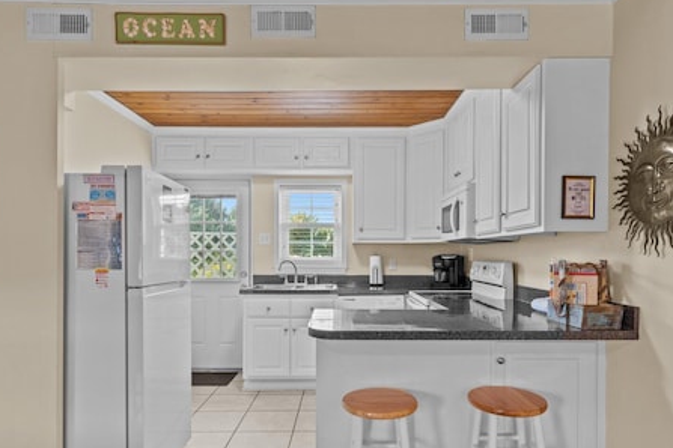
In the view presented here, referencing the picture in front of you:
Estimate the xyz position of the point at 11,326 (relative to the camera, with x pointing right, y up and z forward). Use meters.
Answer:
(-1.55, -0.50, 2.23)

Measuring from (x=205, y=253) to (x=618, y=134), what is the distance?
3.93 m

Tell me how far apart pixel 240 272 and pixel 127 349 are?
8.46 feet

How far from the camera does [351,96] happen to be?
3690 millimetres

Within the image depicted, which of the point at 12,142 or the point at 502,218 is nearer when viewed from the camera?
the point at 12,142

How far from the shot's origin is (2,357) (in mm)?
2223

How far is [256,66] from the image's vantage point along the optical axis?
241 centimetres

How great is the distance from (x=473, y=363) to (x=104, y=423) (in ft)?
6.04

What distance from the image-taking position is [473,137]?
10.8ft

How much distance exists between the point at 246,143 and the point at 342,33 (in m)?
2.41

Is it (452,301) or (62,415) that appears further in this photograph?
(452,301)

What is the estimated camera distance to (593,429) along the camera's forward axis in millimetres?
2229

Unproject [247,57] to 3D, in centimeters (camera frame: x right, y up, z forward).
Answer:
(-43, 79, 232)

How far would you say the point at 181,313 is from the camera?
9.41 ft

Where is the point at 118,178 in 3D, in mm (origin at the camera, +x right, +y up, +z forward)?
(-1086, 224, 2376)

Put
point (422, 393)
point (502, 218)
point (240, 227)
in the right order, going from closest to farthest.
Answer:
point (422, 393) → point (502, 218) → point (240, 227)

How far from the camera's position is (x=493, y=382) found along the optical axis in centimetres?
222

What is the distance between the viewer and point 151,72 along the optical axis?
8.06ft

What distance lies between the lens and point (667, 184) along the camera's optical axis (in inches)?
74.2

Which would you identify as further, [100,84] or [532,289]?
[532,289]

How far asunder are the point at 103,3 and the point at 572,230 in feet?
8.14

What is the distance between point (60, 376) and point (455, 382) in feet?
6.28

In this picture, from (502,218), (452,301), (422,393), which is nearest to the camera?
(422,393)
